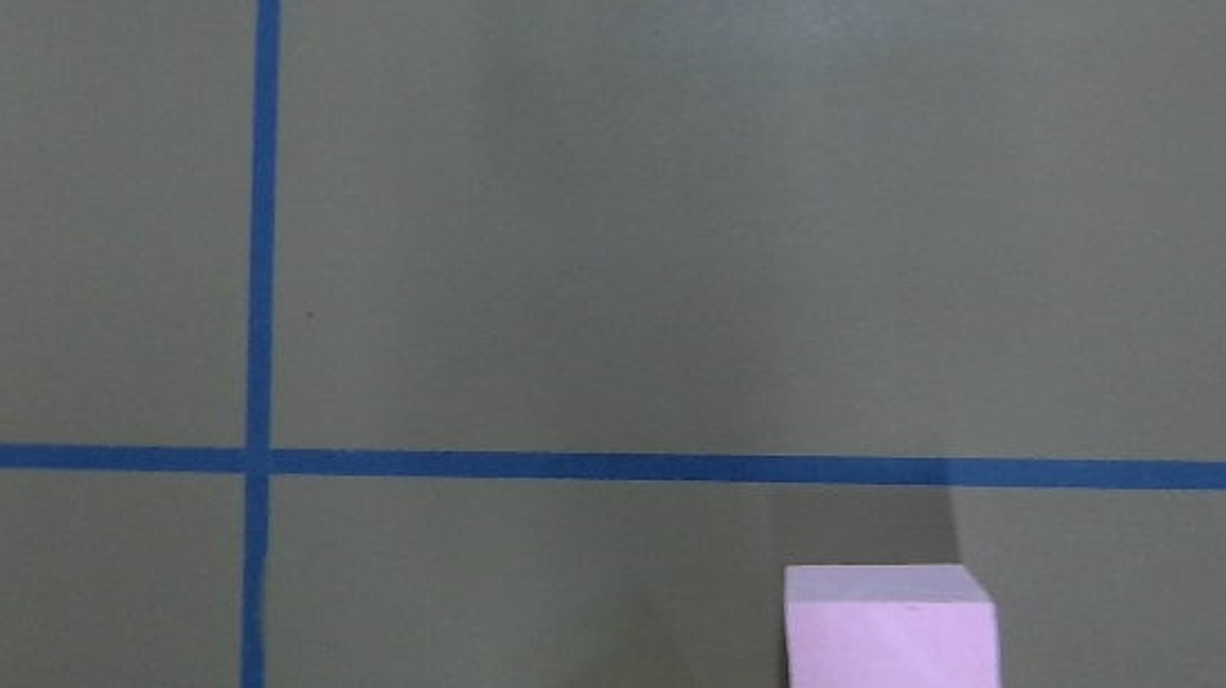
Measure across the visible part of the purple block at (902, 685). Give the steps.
Real size: about 6.2 cm
Edge pixels: (791, 685), (999, 685)
Size in the image = 999 - 791 = 208 px
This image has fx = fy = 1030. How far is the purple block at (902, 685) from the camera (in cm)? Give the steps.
Distance = focal length * real size / size in the image = 1030 * 6.2 / 208 = 30.7 cm
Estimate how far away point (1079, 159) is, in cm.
37.5
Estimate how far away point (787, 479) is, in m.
0.379
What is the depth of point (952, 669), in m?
0.310
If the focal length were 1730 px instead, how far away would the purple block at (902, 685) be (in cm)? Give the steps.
Distance = focal length * real size / size in the image = 1730 * 6.2 / 208 = 51.6 cm
